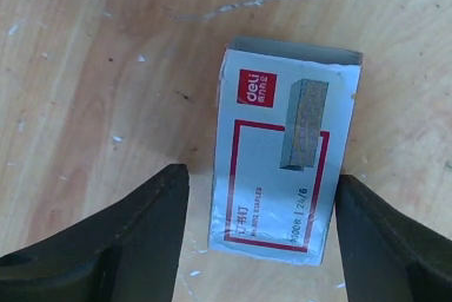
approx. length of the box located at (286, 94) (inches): 2.6
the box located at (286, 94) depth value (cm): 12.4
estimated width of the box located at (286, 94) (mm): 36
